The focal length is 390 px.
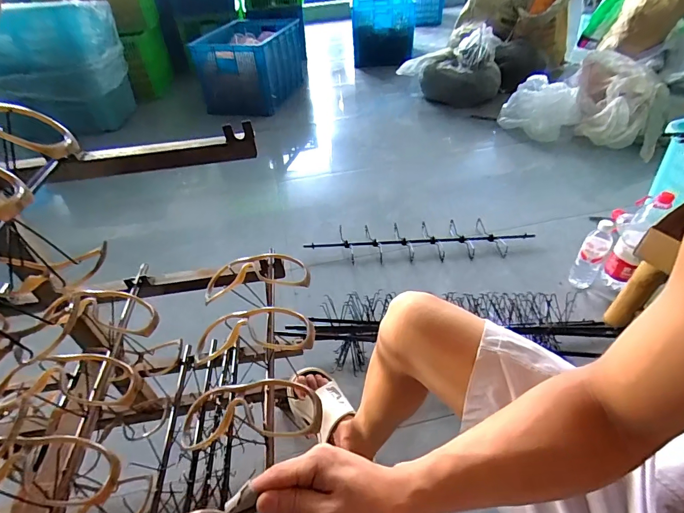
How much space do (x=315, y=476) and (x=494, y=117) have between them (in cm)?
179.6

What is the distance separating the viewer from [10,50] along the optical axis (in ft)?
5.92

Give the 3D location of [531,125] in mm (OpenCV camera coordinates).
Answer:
(801, -552, 1633)

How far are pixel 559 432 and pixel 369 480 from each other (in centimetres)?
16.0

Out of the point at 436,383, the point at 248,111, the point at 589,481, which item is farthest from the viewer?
the point at 248,111

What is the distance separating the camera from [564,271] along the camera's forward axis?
3.535 ft

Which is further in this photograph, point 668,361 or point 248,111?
point 248,111

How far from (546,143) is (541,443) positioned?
1622mm

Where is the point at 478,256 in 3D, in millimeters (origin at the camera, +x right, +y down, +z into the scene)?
(394, -1, 1115)

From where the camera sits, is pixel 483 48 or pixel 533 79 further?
pixel 483 48

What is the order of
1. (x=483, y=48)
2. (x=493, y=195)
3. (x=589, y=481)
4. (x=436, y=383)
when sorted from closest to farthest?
(x=589, y=481), (x=436, y=383), (x=493, y=195), (x=483, y=48)

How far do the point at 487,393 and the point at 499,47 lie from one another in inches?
77.93

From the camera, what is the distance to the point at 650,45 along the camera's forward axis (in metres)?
2.04

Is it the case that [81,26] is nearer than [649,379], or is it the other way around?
[649,379]

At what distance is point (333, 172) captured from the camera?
1439mm

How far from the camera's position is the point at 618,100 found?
1553 mm

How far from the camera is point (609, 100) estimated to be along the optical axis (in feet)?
5.17

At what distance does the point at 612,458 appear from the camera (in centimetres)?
31.7

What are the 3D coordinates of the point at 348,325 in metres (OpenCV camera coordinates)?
(0.015, 0.158, 0.895)

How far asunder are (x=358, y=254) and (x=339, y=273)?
0.08 meters

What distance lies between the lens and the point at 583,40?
217.9cm

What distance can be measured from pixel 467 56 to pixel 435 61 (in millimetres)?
153

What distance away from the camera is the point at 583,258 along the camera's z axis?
98.3 cm
